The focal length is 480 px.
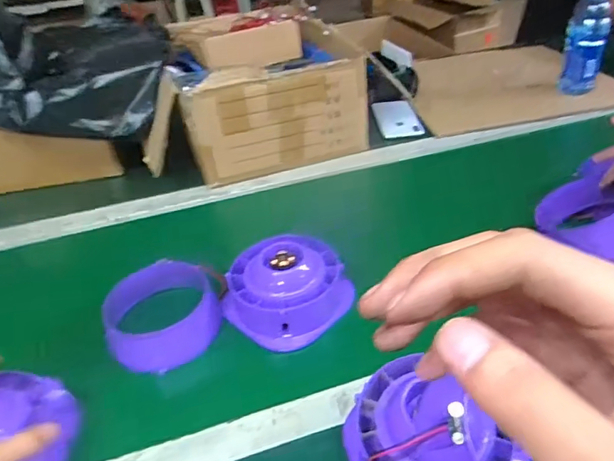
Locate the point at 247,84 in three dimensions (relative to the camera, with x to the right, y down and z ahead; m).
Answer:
(-0.088, -0.218, 0.719)

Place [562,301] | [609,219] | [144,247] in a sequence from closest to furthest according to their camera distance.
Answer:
[562,301] → [609,219] → [144,247]

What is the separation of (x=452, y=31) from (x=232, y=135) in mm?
2038

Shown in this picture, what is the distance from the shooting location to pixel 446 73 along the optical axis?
101.6cm

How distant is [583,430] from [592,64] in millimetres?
983

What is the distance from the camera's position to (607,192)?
571mm

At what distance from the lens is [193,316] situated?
1.819 feet

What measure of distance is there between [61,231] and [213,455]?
48.1 cm

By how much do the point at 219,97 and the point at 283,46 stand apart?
0.692 ft

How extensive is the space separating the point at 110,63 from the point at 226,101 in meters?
0.206

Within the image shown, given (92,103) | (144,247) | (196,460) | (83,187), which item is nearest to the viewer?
(196,460)

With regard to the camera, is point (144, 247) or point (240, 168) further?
point (144, 247)

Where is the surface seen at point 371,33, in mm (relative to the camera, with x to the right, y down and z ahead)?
(223, -681, 1627)

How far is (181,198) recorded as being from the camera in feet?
2.656

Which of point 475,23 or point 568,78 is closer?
point 568,78

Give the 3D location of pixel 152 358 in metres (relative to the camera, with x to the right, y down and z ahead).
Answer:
(-0.165, 0.137, 0.538)

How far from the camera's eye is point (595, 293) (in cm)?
12.6

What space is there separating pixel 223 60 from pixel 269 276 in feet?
1.529

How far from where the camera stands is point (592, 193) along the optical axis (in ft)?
1.947

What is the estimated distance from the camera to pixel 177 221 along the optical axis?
45.83 inches

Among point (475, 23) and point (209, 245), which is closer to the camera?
point (209, 245)

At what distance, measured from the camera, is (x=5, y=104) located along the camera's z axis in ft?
2.264

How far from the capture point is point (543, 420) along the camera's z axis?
121 mm
